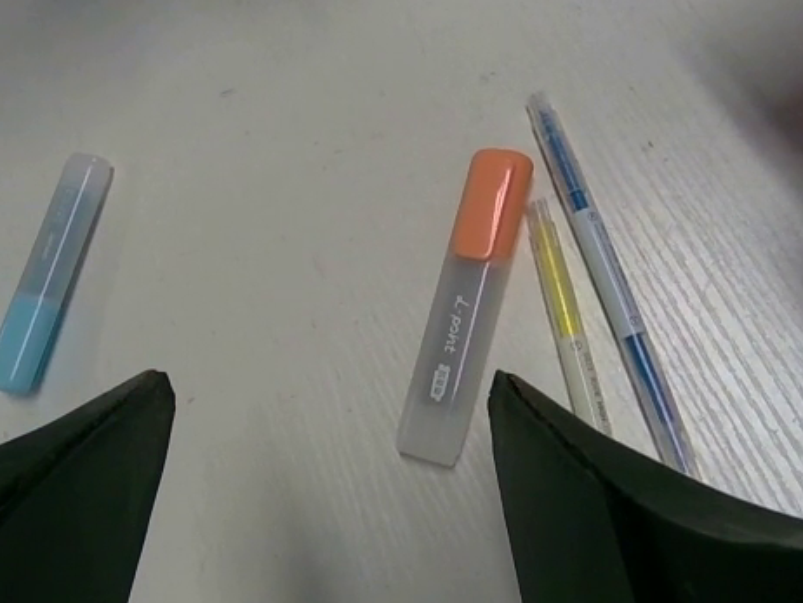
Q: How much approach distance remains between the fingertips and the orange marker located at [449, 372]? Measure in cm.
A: The approach-axis offset between the TCP and the orange marker located at [449, 372] is 5.4 centimetres.
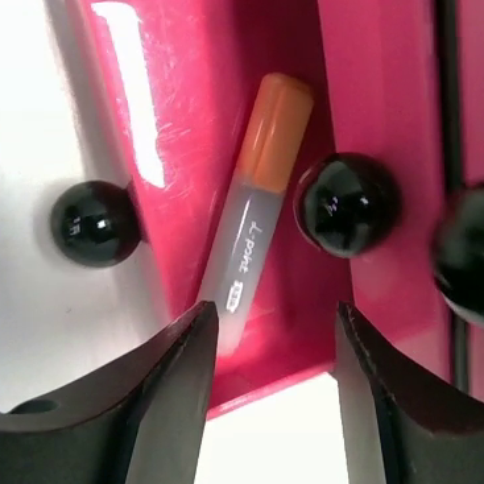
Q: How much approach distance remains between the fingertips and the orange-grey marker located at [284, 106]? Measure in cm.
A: The approach-axis offset between the TCP and the orange-grey marker located at [284, 106] is 9.0 centimetres.
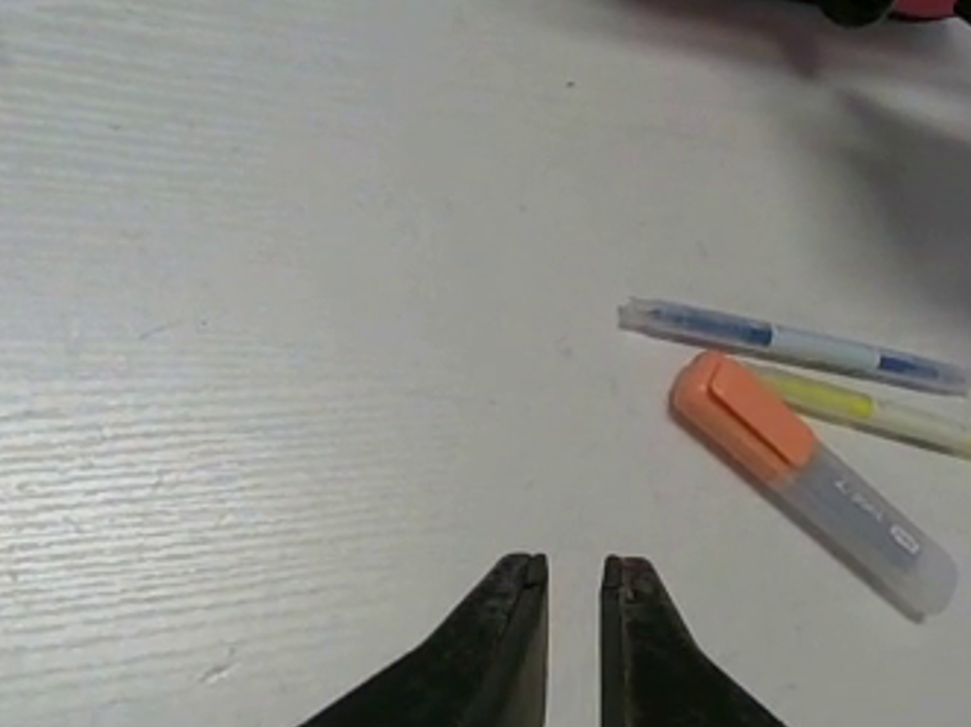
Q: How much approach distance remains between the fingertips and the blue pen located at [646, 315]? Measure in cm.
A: The approach-axis offset between the TCP and the blue pen located at [646, 315] is 17.5 centimetres.
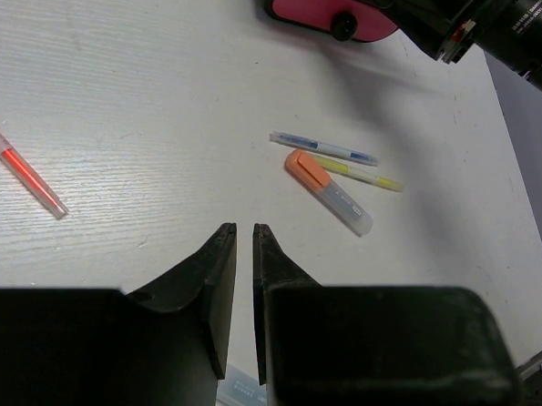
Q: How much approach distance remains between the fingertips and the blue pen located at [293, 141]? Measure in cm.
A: The approach-axis offset between the TCP and the blue pen located at [293, 141] is 18.1 centimetres.
